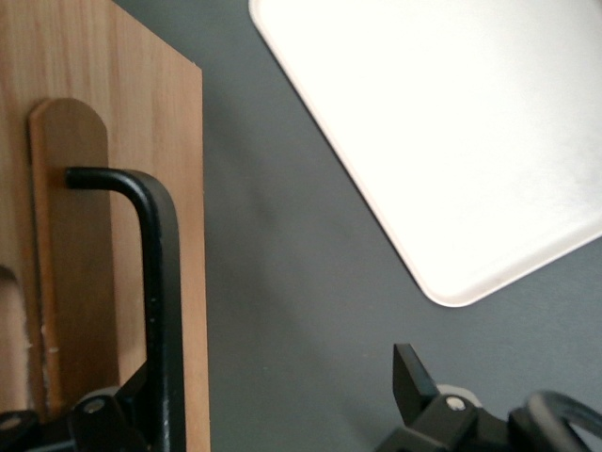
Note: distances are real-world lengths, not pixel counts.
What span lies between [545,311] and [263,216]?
30.2 cm

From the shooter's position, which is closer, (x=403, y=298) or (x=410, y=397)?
(x=410, y=397)

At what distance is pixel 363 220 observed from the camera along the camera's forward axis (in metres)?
0.38

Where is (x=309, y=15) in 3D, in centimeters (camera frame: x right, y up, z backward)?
(0.4, 20.9, -35.6)

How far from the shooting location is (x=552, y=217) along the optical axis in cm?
34.7

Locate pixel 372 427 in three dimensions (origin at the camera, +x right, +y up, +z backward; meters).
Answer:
(0.075, -0.225, -0.404)

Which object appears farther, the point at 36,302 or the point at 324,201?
the point at 324,201

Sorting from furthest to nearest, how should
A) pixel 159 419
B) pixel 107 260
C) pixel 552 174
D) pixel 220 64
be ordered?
pixel 220 64, pixel 552 174, pixel 107 260, pixel 159 419

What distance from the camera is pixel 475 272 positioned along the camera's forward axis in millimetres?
364

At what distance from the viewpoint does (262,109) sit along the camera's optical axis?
0.38 meters

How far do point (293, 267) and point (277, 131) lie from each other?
0.478ft

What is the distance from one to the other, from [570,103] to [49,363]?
42.3 centimetres

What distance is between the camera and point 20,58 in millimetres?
115

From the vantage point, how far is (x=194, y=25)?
376 millimetres

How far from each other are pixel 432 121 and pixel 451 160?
0.04m

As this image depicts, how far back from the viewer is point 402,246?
37.2 cm

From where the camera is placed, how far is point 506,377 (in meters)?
0.37

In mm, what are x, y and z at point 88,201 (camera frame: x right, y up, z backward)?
(-79, 9, -132)

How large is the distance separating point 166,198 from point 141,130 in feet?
0.23

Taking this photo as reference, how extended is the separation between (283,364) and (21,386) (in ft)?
1.08

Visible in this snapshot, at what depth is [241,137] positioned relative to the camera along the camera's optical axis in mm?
384

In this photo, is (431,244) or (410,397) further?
(431,244)

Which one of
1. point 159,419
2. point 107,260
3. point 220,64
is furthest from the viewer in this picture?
point 220,64
